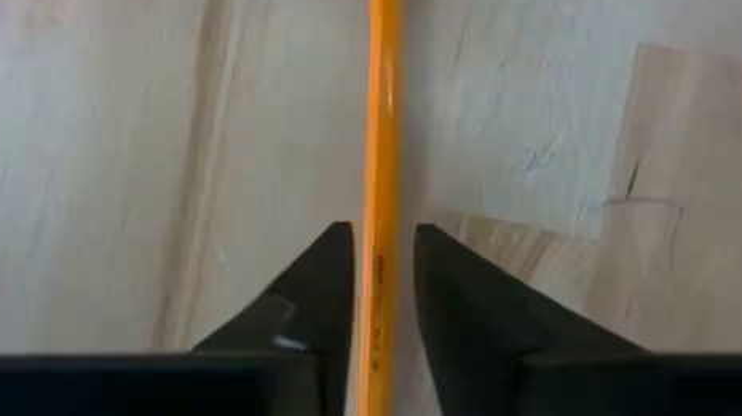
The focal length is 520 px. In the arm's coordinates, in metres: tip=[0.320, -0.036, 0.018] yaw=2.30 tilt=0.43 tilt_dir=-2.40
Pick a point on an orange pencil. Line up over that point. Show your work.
Orange pencil: pixel (380, 270)
Where the gripper would land: (380, 239)
Offset right in the picture ≈ -0.001 m
Offset up in the picture ≈ -0.007 m
Picture right, in the arm's axes = (cos(yaw), sin(yaw)) = (cos(2.30), sin(2.30)) = (-0.666, 0.746)
Picture up, in the arm's axes = (-sin(yaw), cos(yaw)) = (-0.746, -0.666)
Move = offset right * picture right + offset up * picture up = -0.001 * (-0.666, 0.746) + (-0.007) * (-0.746, -0.666) = (0.006, 0.004) m
Goal = tip + move = (0.320, -0.036) + (0.006, 0.004) = (0.326, -0.032) m
Distance to move = sqrt(0.006^2 + 0.004^2) = 0.007 m
Lined up before the move (within 0.02 m)? 0.007 < 0.02, so yes
